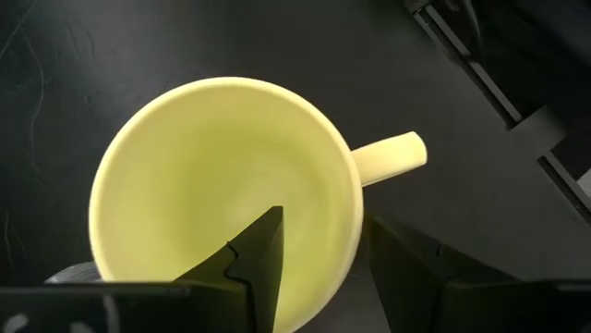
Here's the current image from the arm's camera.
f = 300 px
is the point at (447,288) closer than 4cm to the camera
no

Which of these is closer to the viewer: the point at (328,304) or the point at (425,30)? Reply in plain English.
Should be the point at (328,304).

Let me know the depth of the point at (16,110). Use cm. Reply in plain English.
Close to 18.8cm.

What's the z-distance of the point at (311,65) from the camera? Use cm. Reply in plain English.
Roughly 19.8cm from the viewpoint.

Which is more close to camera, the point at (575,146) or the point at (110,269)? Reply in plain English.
The point at (110,269) sits closer.

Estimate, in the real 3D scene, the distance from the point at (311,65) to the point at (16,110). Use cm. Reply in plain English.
Looks like 19.1cm.

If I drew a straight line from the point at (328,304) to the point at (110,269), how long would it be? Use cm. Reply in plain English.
My estimate is 12.2cm.

